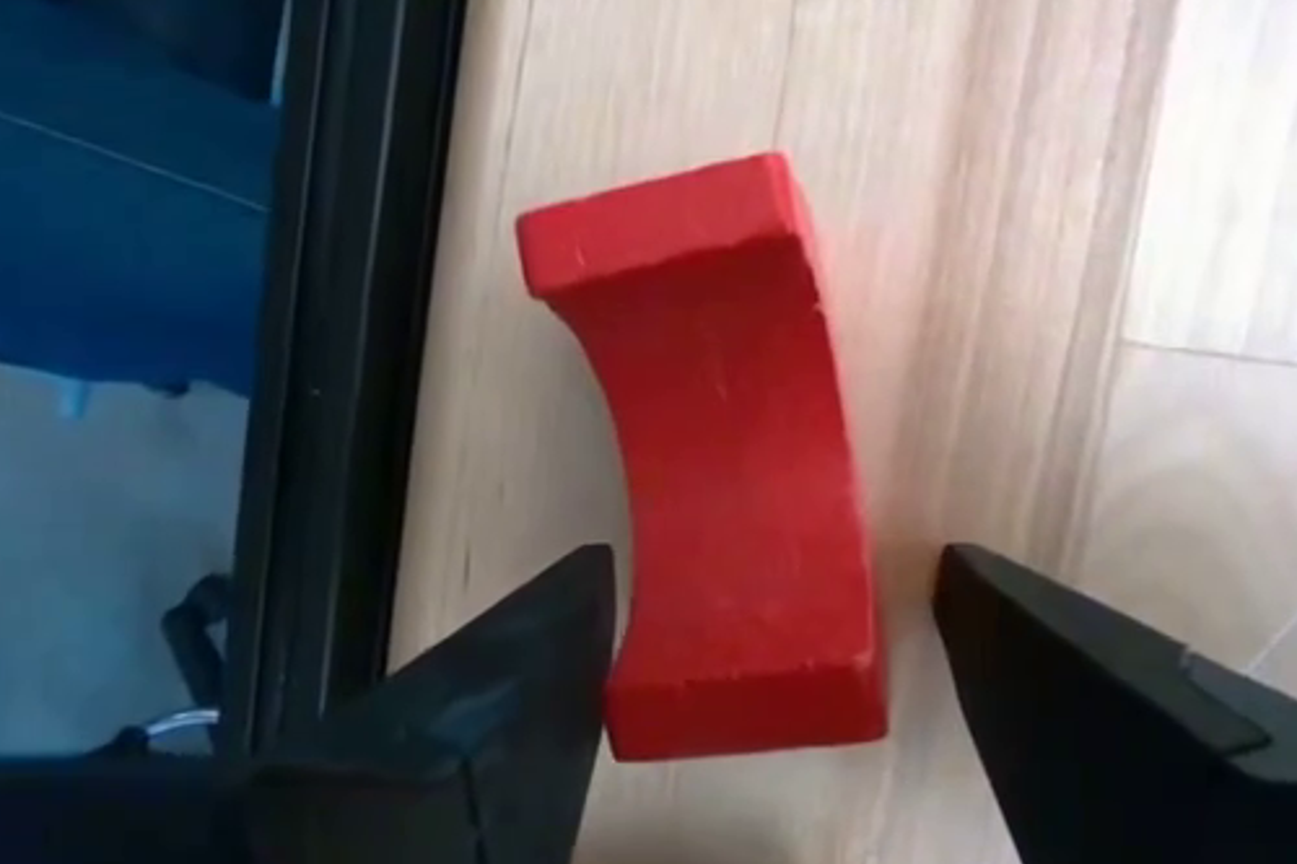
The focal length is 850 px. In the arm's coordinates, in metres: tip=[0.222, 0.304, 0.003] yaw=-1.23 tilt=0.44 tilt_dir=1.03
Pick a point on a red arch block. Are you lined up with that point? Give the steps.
Red arch block: at (719, 442)
Where the gripper would land: (786, 585)
Error right in the picture ≈ -0.004 m
Error up in the picture ≈ 0.018 m
Picture right, in the arm's axes = (cos(yaw), sin(yaw)) = (cos(-1.23), sin(-1.23)) = (0.334, -0.942)
Picture up, in the arm's axes = (-sin(yaw), cos(yaw)) = (0.942, 0.334)
Move = error right × picture right + error up × picture up = -0.004 × (0.334, -0.942) + 0.018 × (0.942, 0.334) = (0.016, 0.010) m
Goal = tip + move = (0.222, 0.304) + (0.016, 0.010) = (0.238, 0.314) m
Length of the move = √(0.016² + 0.010²) = 0.019 m
Lined up (within 0.02 m)? 0.019 < 0.02, so yes
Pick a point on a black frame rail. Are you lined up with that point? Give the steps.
Black frame rail: at (356, 364)
Where the gripper would land: (786, 585)
Error right in the picture ≈ -0.063 m
Error up in the picture ≈ 0.030 m
Picture right, in the arm's axes = (cos(yaw), sin(yaw)) = (cos(-1.23), sin(-1.23)) = (0.334, -0.942)
Picture up, in the arm's axes = (-sin(yaw), cos(yaw)) = (0.942, 0.334)
Move = error right × picture right + error up × picture up = -0.063 × (0.334, -0.942) + 0.030 × (0.942, 0.334) = (0.007, 0.069) m
Goal = tip + move = (0.222, 0.304) + (0.007, 0.069) = (0.229, 0.373) m
Length of the move = √(0.007² + 0.069²) = 0.069 m
Lined up (within 0.02 m)? 0.069 ≥ 0.02, so no
